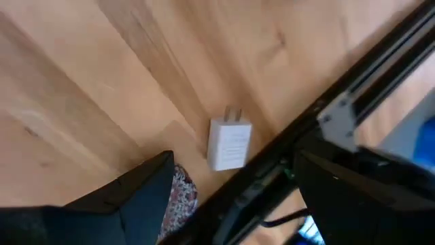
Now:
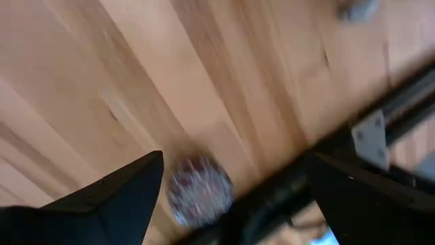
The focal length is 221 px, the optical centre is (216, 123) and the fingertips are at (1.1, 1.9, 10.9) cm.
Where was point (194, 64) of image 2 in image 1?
[129, 60]
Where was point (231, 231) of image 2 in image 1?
[201, 240]
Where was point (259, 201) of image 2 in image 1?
[229, 203]
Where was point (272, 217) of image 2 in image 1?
[245, 220]
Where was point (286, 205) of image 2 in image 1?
[258, 204]
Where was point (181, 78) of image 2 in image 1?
[115, 78]
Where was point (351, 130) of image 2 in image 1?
[317, 114]
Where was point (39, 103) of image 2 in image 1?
out of view
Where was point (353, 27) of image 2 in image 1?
[307, 5]
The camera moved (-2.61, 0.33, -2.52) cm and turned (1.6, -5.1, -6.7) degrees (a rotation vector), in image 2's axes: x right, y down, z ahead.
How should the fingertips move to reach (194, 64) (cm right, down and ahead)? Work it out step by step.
In image 1: (129, 60)
Lens distortion: small
With the camera's turn undone = (129, 60) rotated by (-1.6, 5.1, 6.7) degrees = (159, 60)
Disparity in x = 159 - 194 = -35 px
Pixels from centre = 159 - 216 = -57 px
Depth = (focal length * move right - pixels from centre * move ahead) / disparity = (221 * (-2.61) - (-57) * (-2.52)) / (-35) = (-576.81 - 143.64) / (-35) = -720.45 / (-35) = 20.6 cm
Right of the camera = (x - centre x) * depth / focal length = (194 - 216) * 20.6 / 221 = -2.1 cm
Down from the camera = (y - centre y) * depth / focal length = (64 - 123) * 20.6 / 221 = -5.5 cm
From the fingertips = (right, down, depth) - fingertips = (-2.1, -5.5, 20.6) - (1.1, 1.9, 10.9) = (-3.2, -7.4, 9.7) cm
If I closed now, would that point be between the fingertips? no
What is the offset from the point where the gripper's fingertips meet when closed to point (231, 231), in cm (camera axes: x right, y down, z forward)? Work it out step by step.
In image 1: (201, 240)
Lens distortion: small
With the camera's turn undone = (201, 240) rotated by (-1.6, 5.1, 6.7) degrees = (207, 246)
Disparity in x = 207 - 231 = -24 px
Pixels from centre = 207 - 216 = -9 px
Depth = (focal length * move right - pixels from centre * move ahead) / disparity = (221 * (-2.61) - (-9) * (-2.52)) / (-24) = (-576.81 - 22.68) / (-24) = -599.49 / (-24) = 25.0 cm
Right of the camera = (x - centre x) * depth / focal length = (231 - 216) * 25.0 / 221 = 1.7 cm
Down from the camera = (y - centre y) * depth / focal length = (231 - 123) * 25.0 / 221 = 12.2 cm
From the fingertips = (right, down, depth) - fingertips = (1.7, 12.2, 25.0) - (1.1, 1.9, 10.9) = (0.6, 10.3, 14.1) cm
If I closed now, would that point be between the fingertips? no
